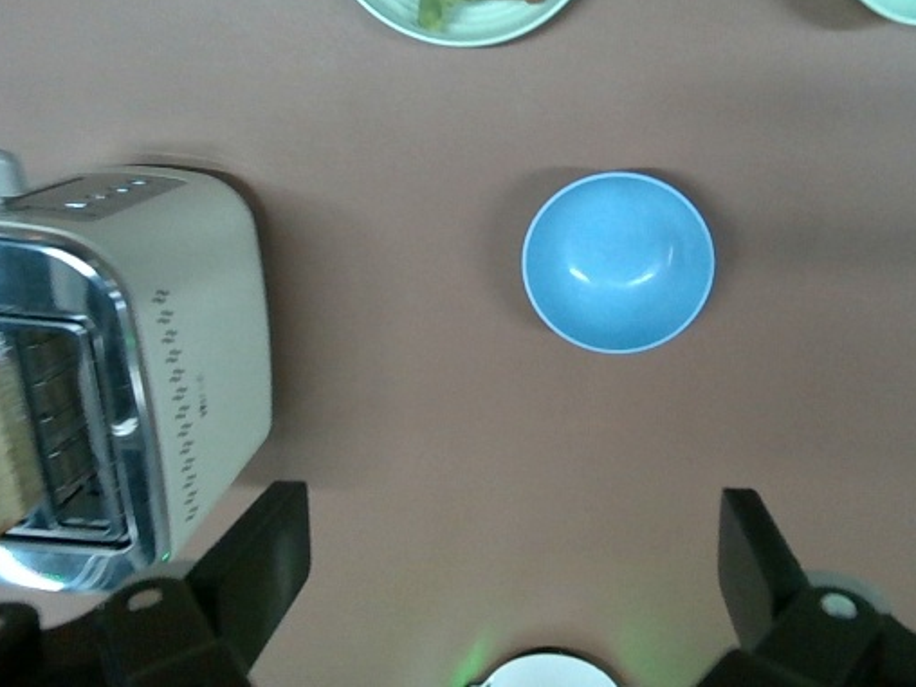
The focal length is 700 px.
The off-center distance of the blue bowl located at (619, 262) from the gripper centerline is 0.056 m right.
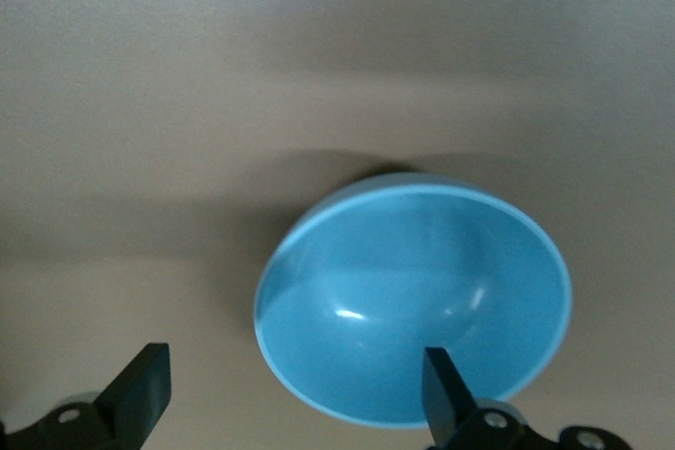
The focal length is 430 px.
The off-center distance of the blue bowl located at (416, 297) from the gripper centerline is 0.062 m right.
